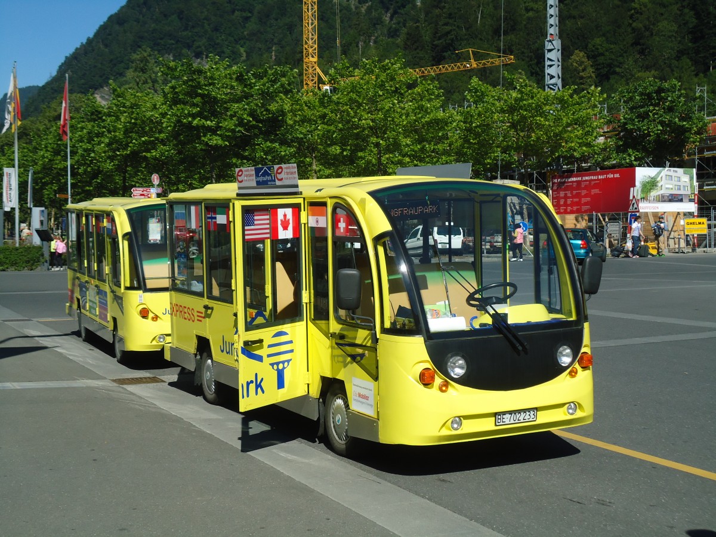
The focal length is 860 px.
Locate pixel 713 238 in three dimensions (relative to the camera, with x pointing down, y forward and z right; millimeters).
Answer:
(-1584, 44969, 18676)

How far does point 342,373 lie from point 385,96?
38438 mm

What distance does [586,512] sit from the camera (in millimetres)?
5629

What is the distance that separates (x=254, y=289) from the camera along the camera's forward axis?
25.1ft

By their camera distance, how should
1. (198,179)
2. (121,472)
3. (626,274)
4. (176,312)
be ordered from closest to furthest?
1. (121,472)
2. (176,312)
3. (626,274)
4. (198,179)

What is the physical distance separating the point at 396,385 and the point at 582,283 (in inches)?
76.7

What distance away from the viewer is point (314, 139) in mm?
44781

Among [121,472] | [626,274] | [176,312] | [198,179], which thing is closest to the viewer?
[121,472]

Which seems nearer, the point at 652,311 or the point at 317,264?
the point at 317,264

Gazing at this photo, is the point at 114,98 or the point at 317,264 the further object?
the point at 114,98

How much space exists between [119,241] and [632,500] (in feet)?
28.4

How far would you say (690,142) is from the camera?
53969 mm

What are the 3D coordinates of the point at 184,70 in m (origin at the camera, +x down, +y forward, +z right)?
(-8.17, 35.22, -7.16)

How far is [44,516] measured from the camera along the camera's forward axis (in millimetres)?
5559

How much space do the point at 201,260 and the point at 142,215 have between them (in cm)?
374

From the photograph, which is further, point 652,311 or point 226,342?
point 652,311

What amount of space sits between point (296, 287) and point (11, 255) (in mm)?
30914

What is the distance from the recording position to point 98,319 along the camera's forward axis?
13727mm

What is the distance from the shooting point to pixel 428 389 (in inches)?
247

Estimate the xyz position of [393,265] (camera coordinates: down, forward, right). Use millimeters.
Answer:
(-20, 6512, 270)

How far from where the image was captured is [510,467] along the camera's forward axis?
6.80 metres

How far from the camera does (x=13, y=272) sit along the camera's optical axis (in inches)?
1361

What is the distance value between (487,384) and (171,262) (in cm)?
529
